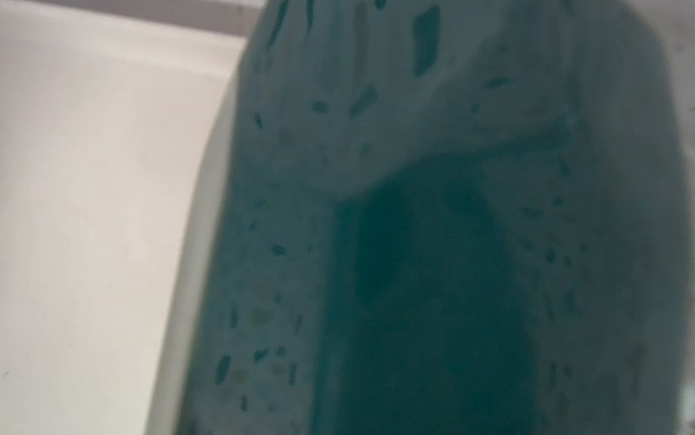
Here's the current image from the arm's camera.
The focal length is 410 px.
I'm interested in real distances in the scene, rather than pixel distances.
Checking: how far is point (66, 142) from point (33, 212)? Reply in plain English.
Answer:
I'd say 2.6 cm.
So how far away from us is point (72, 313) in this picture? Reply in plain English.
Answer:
It's roughly 14.8 cm from the lens.
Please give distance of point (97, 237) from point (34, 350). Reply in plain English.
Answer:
roughly 4.6 cm
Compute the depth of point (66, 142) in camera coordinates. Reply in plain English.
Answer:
Approximately 14.4 cm.
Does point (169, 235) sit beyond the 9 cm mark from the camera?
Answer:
Yes.
